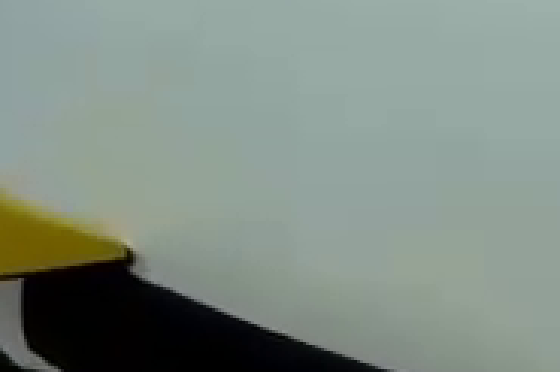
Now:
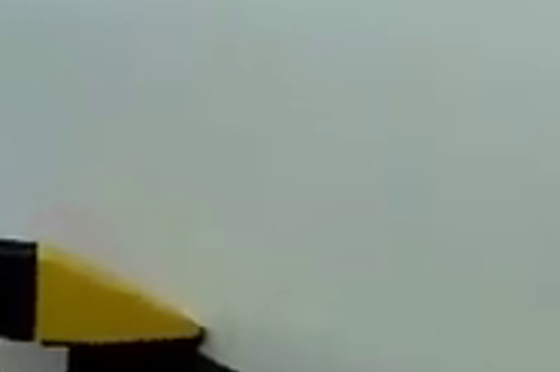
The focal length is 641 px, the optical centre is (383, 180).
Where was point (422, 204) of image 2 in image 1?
[352, 117]
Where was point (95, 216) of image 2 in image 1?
[54, 162]
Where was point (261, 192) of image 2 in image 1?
[202, 120]
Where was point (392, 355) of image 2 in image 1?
[335, 269]
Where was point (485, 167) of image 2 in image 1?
[411, 75]
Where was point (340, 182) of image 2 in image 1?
[274, 103]
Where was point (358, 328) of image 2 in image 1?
[302, 244]
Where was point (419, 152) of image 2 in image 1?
[346, 66]
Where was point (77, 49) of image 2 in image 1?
[25, 4]
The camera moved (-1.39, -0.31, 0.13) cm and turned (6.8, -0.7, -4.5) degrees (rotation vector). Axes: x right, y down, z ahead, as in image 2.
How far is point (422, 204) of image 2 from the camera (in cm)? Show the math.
In image 1: (352, 117)
Lens distortion: small
Without the rotation = (352, 117) rotated by (-6.8, 0.7, 4.5) degrees = (362, 191)
Shift in x = 362 - 422 = -60 px
Pixels from centre = 362 - 383 = -21 px
Depth = (focal length * move right - pixels from centre * move ahead) / shift = (641 * (-1.39) - (-21) * 0.13) / (-60) = (-890.99 - (-2.73)) / (-60) = -888.26 / (-60) = 14.8 cm
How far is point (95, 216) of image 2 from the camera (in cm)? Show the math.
In image 1: (54, 162)
Lens distortion: too large to triangulate
Depth by eye ~ 19.2 cm
